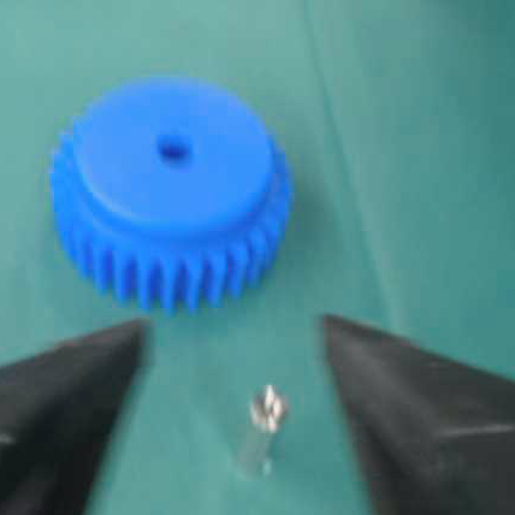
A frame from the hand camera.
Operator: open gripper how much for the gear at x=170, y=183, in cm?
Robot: 8.6
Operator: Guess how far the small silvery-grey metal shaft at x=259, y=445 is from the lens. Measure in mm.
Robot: 242
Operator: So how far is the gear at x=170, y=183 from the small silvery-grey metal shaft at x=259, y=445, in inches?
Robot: 3.7
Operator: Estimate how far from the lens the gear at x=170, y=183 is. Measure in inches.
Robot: 10.5
